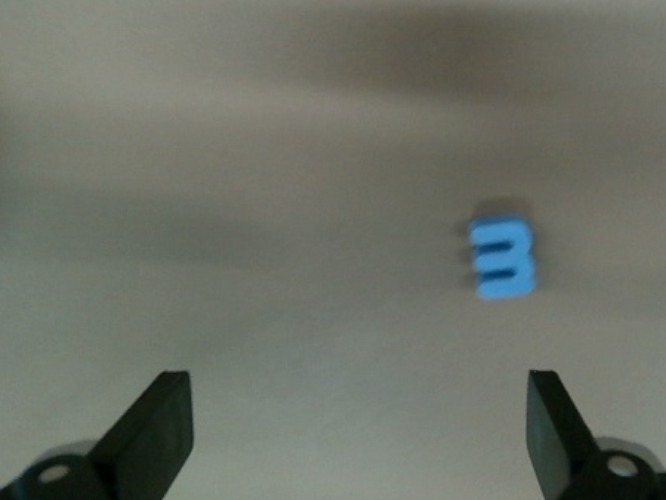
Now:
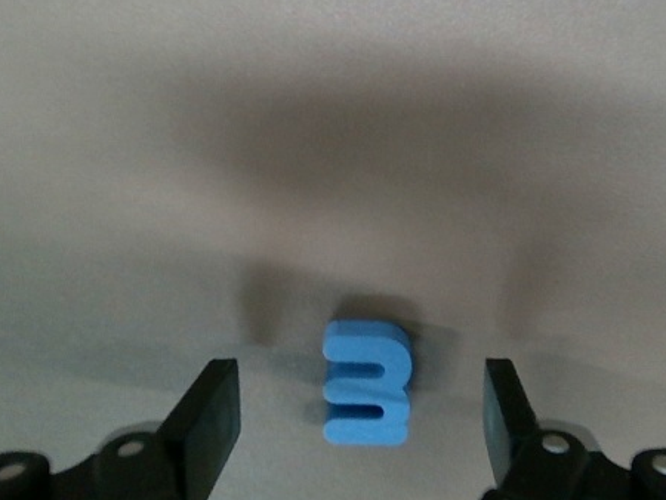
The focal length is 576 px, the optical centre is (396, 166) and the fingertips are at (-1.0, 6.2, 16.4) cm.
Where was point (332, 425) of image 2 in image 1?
[481, 287]
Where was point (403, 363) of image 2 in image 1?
[526, 236]
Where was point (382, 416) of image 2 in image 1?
[515, 276]
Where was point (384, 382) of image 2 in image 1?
[514, 252]
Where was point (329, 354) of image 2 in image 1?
[475, 239]
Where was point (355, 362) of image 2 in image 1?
[494, 243]
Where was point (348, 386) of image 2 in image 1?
[490, 260]
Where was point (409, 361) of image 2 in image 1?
[530, 234]
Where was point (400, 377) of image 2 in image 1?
[525, 246]
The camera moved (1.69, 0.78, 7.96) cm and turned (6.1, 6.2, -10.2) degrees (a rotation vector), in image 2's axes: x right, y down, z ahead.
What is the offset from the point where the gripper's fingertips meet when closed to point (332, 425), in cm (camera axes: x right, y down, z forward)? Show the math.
In image 1: (481, 287)
Lens distortion: small
Corrected for the turn = (481, 287) rotated by (-6.1, -6.2, 10.2) degrees = (391, 359)
Shift in y = 359 − 425 = -66 px
Pixels from centre = 359 − 166 = 193 px
Depth = (focal length × move down − pixels from centre × move ahead) ÷ shift = (576 × 0.78 − 193 × 7.96) ÷ (-66) = (449.28 − 1536.28) ÷ (-66) = -1087 ÷ (-66) = 16.5 cm
Right of the camera = (x − centre x) × depth ÷ focal length = (332 − 396) × 16.5 ÷ 576 = -1.8 cm
Down from the camera = (y − centre y) × depth ÷ focal length = (425 − 166) × 16.5 ÷ 576 = 7.4 cm
Offset = (right, down, depth) − fingertips = (-1.8, 7.4, 16.5) − (-1.0, 6.2, 16.4) = (-0.8, 1.2, 0.1) cm
If I closed now, would that point be between the fingertips? maybe
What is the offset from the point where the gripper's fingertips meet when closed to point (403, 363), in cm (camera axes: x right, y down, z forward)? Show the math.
In image 1: (526, 236)
Lens distortion: small
Corrected for the turn = (526, 236) rotated by (-6.1, -6.2, 10.2) degrees = (444, 314)
Shift in y = 314 − 363 = -49 px
Pixels from centre = 314 − 166 = 148 px
Depth = (focal length × move down − pixels from centre × move ahead) ÷ shift = (576 × 0.78 − 148 × 7.96) ÷ (-49) = (449.28 − 1178.08) ÷ (-49) = -728.8 ÷ (-49) = 14.9 cm
Right of the camera = (x − centre x) × depth ÷ focal length = (403 − 396) × 14.9 ÷ 576 = 0.2 cm
Down from the camera = (y − centre y) × depth ÷ focal length = (363 − 166) × 14.9 ÷ 576 = 5.1 cm
Offset = (right, down, depth) − fingertips = (0.2, 5.1, 14.9) − (-1.0, 6.2, 16.4) = (1.2, -1.1, -1.5) cm
If I closed now, would that point be between the fingertips? maybe
